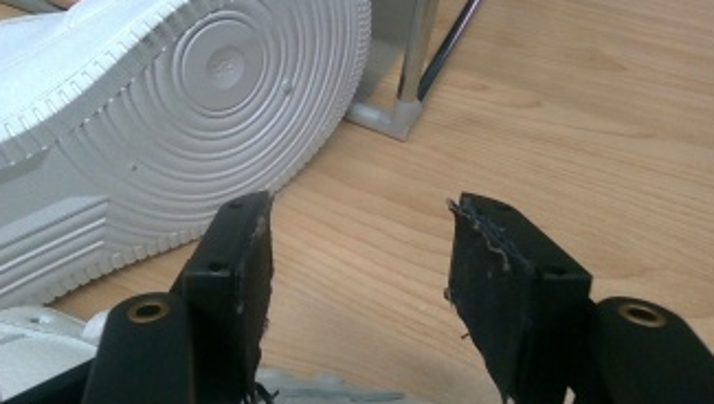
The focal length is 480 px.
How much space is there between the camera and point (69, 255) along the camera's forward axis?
6.75 inches

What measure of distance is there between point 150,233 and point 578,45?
0.31 metres

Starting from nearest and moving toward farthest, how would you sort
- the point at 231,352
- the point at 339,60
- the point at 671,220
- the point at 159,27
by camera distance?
1. the point at 231,352
2. the point at 159,27
3. the point at 339,60
4. the point at 671,220

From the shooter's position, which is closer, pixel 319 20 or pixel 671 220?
pixel 319 20

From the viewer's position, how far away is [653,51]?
1.142ft

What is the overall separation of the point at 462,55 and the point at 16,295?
286mm

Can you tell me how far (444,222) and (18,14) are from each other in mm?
331

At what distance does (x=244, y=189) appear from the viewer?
216 millimetres

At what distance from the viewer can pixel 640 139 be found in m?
0.29

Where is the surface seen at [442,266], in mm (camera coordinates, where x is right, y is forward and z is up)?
(38, 221, -30)

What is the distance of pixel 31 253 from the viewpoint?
160 millimetres

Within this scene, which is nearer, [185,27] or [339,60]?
[185,27]

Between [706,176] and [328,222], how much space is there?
0.21 m

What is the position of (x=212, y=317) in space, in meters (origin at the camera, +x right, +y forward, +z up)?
(-0.022, 0.072, -0.018)

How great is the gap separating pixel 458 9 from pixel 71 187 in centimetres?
30.2

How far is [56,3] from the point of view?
306 mm

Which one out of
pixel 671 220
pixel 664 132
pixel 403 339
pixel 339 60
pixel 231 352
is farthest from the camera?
pixel 664 132

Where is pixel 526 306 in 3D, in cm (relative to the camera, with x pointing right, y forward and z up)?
(2.6, 7.6, -1.6)

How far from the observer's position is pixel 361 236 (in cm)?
22.8

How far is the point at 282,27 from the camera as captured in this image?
183 mm

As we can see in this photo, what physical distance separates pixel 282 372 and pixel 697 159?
255 millimetres

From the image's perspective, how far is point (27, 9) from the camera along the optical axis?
324 mm

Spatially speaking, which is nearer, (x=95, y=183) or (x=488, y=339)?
(x=488, y=339)
